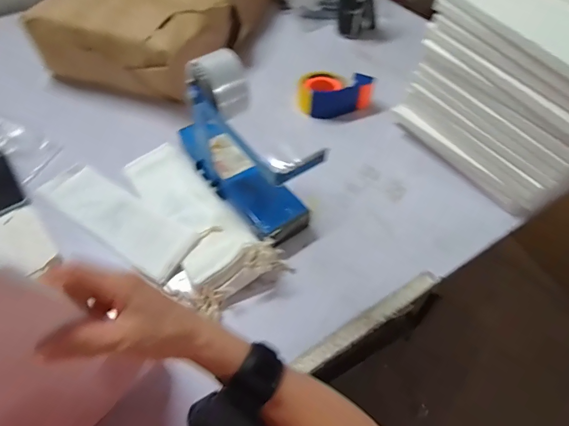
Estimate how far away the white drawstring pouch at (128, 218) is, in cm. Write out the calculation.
Opposite edges: (50, 180), (178, 265)
Real size ≈ 24.7 cm
Apparent size = √((178 − 50)² + (265 − 180)²) = 154 px
Focal length ≈ 380 px
Depth = focal length × real size / apparent size = 380 × 24.7 / 154 = 60.9 cm
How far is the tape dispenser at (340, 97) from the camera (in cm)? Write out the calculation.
Opposite edges: (297, 94), (371, 97)
Real size ≈ 15.1 cm
Apparent size = √((371 − 297)² + (97 − 94)²) = 74 px
Depth = focal length × real size / apparent size = 380 × 15.1 / 74 = 77.5 cm
